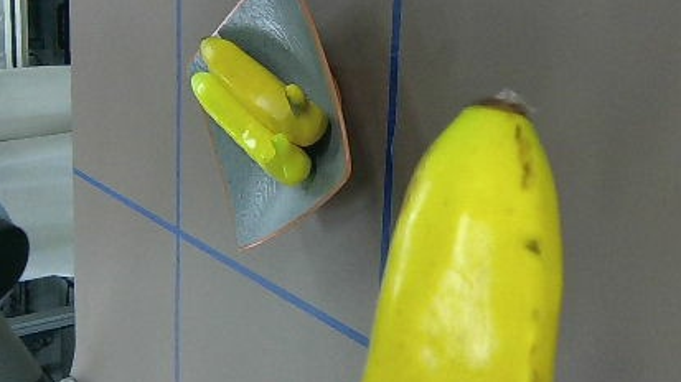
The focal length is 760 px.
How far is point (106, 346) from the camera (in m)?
1.23
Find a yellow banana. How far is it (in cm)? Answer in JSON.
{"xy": [286, 111], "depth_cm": 63.6}
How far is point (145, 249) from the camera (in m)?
1.07
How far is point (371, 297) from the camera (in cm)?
68.4
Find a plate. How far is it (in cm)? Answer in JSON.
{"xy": [271, 25], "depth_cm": 69.0}
